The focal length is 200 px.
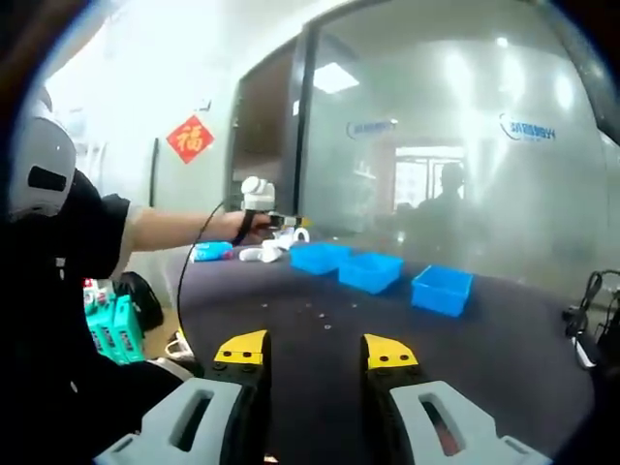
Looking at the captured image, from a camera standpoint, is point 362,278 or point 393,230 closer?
point 362,278

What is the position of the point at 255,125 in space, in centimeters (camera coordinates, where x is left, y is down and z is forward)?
(52.2, -90.9, 140.1)

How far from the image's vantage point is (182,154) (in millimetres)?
1336

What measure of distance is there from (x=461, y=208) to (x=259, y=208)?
61.5cm

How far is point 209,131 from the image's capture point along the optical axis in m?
1.44

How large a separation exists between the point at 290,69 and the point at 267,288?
146.9 centimetres

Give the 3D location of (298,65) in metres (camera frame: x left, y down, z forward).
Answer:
(0.134, -1.072, 0.924)

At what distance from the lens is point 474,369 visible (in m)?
0.17

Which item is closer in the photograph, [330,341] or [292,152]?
[330,341]

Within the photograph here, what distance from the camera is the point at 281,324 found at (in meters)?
0.30

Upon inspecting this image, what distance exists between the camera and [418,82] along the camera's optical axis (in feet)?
1.83

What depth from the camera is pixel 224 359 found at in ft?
0.24

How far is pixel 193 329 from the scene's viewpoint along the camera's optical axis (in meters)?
0.25

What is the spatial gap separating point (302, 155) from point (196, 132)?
1.14 metres

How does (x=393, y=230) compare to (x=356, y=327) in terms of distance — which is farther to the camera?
(x=393, y=230)

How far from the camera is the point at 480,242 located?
525 mm

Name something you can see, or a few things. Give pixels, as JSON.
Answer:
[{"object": "table", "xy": [504, 339]}]

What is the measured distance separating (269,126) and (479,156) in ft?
4.29
